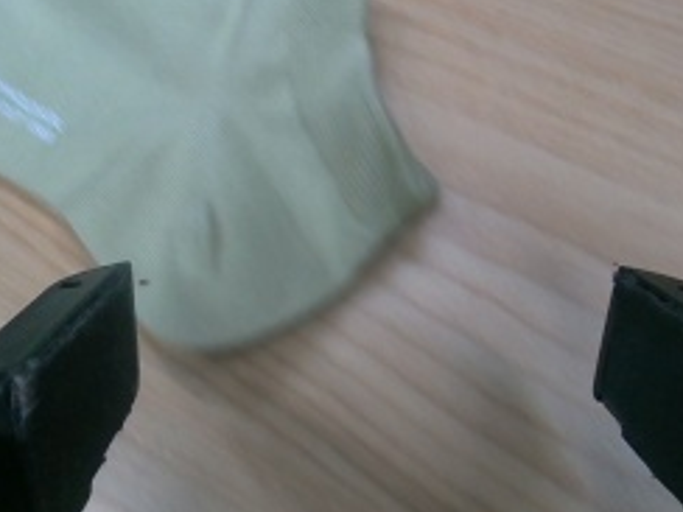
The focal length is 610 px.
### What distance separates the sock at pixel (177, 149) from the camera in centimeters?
Approximately 15.0 centimetres.

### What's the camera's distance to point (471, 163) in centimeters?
Looks like 14.4 centimetres.

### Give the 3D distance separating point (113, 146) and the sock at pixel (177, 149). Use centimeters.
Roughly 1.7 centimetres in a straight line.

